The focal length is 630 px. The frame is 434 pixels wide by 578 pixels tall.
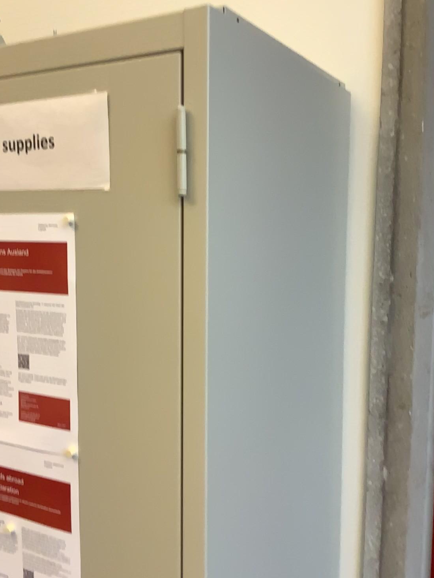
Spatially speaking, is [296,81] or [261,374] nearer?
[261,374]

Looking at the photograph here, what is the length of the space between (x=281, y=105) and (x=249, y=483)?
481 mm

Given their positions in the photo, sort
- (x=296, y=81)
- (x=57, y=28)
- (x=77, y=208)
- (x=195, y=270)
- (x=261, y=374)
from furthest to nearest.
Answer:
(x=57, y=28)
(x=296, y=81)
(x=261, y=374)
(x=77, y=208)
(x=195, y=270)

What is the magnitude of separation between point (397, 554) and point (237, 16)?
0.92 meters

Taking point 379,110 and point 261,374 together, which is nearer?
point 261,374

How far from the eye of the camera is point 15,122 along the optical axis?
0.77m

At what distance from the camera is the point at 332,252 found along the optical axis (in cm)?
103

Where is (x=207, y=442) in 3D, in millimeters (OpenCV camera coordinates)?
(-10, 167, 688)

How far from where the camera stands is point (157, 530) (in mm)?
717

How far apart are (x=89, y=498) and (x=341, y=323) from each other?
20.8 inches

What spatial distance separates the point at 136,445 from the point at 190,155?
331 millimetres

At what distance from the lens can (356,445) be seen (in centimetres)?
115

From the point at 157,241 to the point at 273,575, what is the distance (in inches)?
20.1

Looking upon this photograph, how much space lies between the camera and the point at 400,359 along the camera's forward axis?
1086 millimetres

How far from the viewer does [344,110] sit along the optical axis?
1047 millimetres

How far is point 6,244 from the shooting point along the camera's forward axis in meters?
0.78

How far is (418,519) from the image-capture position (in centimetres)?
112

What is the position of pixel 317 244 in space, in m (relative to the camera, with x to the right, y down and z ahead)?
(0.15, -0.07, 0.97)

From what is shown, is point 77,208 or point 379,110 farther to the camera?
point 379,110

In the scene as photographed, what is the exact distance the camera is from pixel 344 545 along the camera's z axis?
3.82 ft

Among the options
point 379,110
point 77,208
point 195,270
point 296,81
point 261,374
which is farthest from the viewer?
point 379,110

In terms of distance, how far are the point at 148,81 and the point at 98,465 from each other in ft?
1.46

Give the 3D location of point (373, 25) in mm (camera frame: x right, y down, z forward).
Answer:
(265, -446, 1067)
